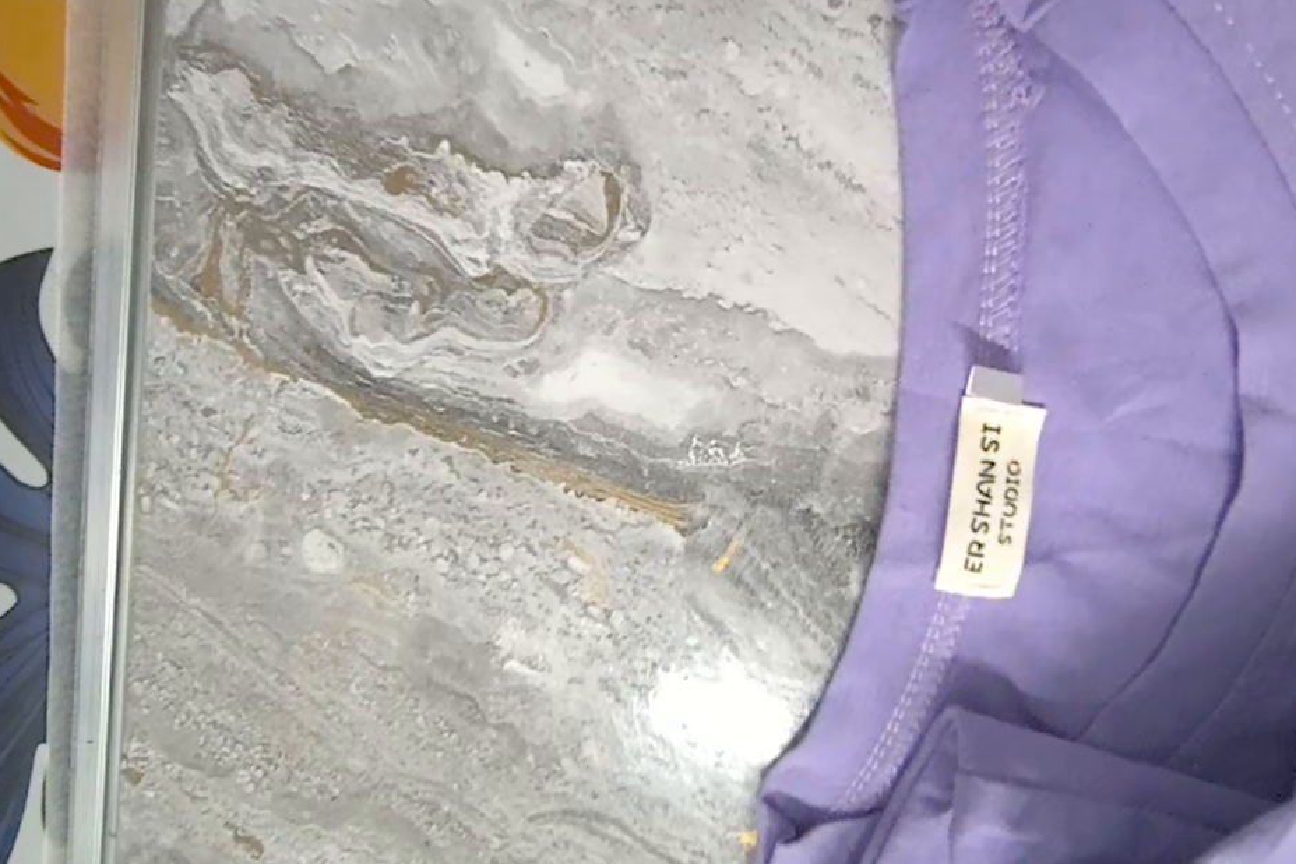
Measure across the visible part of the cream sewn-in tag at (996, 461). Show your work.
Physical span ≈ 4.6 cm
Endpoints: (977, 596), (1010, 372)
Apparent span = √((1010 - 977)² + (596 - 372)²) = 226 px
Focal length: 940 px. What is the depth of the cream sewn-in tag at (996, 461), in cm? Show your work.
Depth = focal length × physical span / apparent span = 940 × 4.6 / 226 = 19.1 cm
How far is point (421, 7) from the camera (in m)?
0.189
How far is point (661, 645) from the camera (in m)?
0.215
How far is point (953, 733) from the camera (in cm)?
20.9
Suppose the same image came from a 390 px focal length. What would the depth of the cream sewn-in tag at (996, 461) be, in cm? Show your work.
Depth = focal length × physical span / apparent span = 390 × 4.6 / 226 = 7.9 cm
